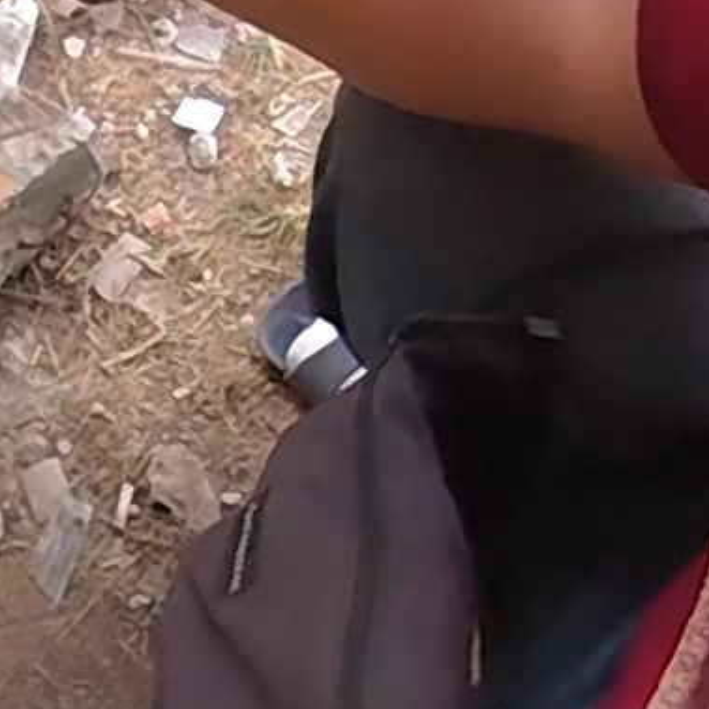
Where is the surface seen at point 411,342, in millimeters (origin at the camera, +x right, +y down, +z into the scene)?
(19, -4, 396)

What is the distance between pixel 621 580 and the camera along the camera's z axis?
1.416 feet

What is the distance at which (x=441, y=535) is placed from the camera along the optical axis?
0.353m

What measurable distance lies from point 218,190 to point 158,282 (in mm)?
86

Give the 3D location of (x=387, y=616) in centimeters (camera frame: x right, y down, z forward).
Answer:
(0.8, 7.6, 33.3)

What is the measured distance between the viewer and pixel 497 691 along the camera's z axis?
1.507 feet

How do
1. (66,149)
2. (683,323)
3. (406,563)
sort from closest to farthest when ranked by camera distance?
1. (406,563)
2. (683,323)
3. (66,149)

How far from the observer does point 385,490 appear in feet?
1.189

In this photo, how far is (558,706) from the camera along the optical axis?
1.460 feet

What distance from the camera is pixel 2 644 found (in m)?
0.803

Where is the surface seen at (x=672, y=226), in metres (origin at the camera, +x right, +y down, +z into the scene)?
(0.107, -0.044, 0.401)

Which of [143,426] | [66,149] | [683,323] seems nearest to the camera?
[683,323]

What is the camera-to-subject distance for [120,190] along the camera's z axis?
2.837 feet

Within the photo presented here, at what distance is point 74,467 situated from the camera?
82.7 cm

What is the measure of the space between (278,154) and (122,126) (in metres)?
0.129

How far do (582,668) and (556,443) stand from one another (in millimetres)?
94

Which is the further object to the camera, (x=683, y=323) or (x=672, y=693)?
(x=683, y=323)

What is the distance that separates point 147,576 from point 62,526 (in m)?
0.074

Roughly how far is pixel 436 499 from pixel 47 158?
49.2 centimetres

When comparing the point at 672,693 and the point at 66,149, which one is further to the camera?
the point at 66,149

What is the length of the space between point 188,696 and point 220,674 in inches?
0.58

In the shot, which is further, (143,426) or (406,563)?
(143,426)

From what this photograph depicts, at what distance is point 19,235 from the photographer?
79.0cm
